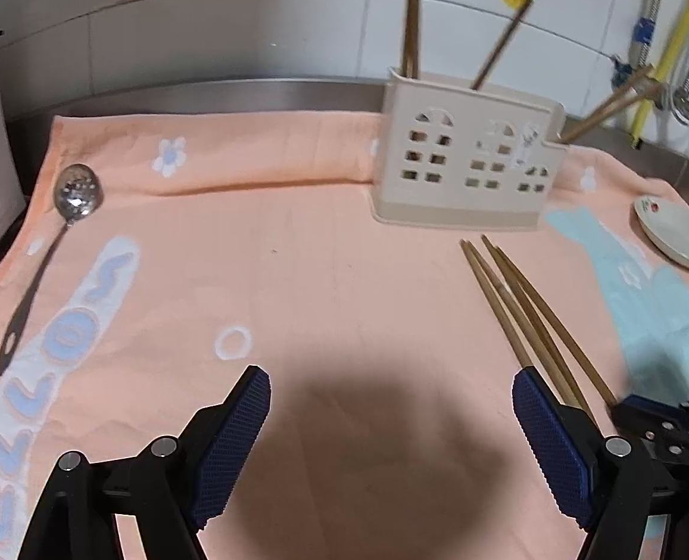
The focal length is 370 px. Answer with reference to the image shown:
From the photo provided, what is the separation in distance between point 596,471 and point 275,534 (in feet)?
0.491

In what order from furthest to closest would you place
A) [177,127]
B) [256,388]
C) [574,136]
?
[177,127]
[574,136]
[256,388]

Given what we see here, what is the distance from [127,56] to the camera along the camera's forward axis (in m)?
0.308

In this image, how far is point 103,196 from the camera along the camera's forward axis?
34.9 centimetres

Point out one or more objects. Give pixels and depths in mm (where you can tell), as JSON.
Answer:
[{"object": "towel", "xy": [270, 276], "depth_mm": 284}, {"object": "holder", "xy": [466, 157], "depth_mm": 305}, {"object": "slotted metal spoon", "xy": [49, 252]}, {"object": "chopsticks", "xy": [532, 318], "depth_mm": 264}]

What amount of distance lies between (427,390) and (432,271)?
0.117m

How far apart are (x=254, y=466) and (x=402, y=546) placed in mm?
86

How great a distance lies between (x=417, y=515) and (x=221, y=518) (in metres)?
0.099

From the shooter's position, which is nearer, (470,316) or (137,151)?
(470,316)

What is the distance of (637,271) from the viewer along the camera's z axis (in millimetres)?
333

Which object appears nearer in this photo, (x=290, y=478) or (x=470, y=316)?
(x=290, y=478)

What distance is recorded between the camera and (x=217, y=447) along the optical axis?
0.079 meters

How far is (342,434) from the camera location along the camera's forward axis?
0.192 metres

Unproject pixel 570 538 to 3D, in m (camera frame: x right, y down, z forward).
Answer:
(0.119, 0.147, 0.137)

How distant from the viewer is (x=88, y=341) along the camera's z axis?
22.0 cm

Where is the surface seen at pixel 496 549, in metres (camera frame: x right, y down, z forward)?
(0.073, 0.141, 0.139)

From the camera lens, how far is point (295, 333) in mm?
243

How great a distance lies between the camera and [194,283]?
27.2 centimetres
